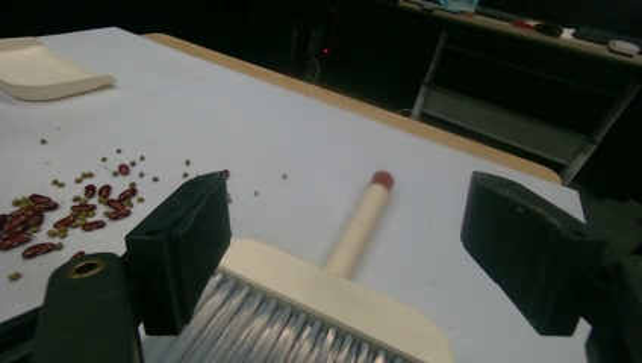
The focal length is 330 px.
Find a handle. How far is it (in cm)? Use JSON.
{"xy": [350, 245], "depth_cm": 25.1}
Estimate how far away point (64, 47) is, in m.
0.502
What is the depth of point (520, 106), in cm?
152.3
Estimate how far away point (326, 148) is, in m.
0.383
